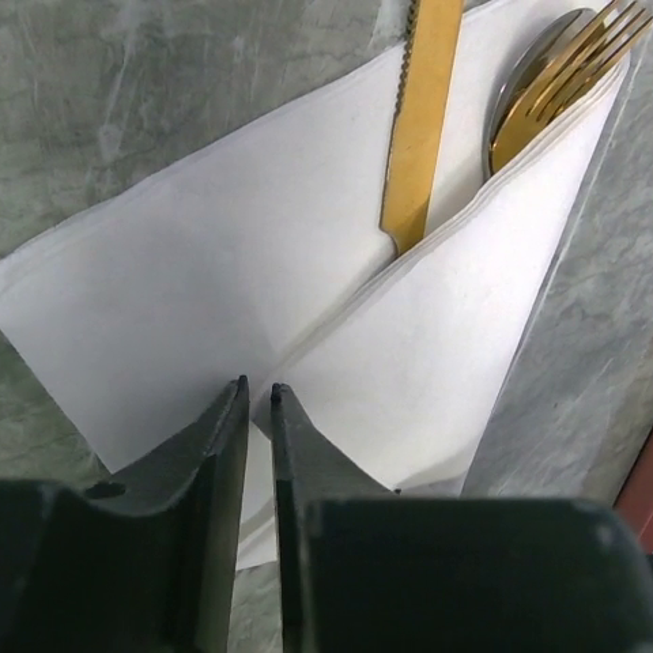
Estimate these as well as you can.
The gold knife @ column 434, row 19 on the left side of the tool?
No.
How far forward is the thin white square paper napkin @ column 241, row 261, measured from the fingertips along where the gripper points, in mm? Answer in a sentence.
Only counting the approach direction, the thin white square paper napkin @ column 241, row 261 is forward of the fingertip plane by 19mm.
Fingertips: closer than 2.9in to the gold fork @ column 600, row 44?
No.
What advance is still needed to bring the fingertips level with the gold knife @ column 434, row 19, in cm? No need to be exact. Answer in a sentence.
The fingertips would come level with the gold knife @ column 434, row 19 after a forward move of 7cm.
